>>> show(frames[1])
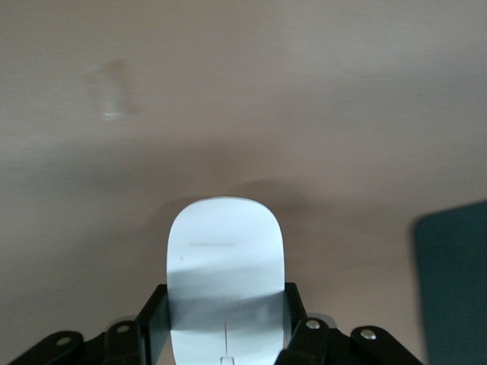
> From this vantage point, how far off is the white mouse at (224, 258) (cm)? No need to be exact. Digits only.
15
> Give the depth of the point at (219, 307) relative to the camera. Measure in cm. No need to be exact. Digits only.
15
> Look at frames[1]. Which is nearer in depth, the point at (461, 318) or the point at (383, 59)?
point at (383, 59)
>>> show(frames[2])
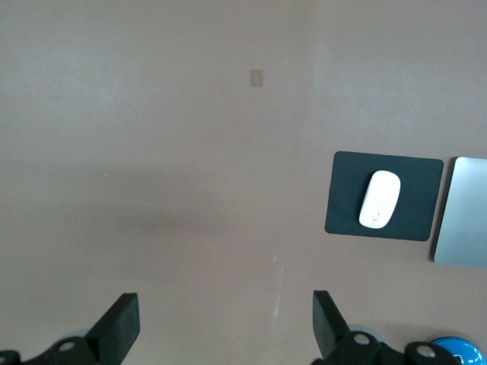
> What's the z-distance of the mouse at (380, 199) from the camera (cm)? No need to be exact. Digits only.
54
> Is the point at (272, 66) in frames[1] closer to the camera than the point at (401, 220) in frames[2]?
Yes
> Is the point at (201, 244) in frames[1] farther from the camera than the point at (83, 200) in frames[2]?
No
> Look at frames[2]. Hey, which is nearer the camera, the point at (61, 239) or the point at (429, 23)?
point at (429, 23)
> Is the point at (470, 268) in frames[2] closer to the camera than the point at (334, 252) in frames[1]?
No
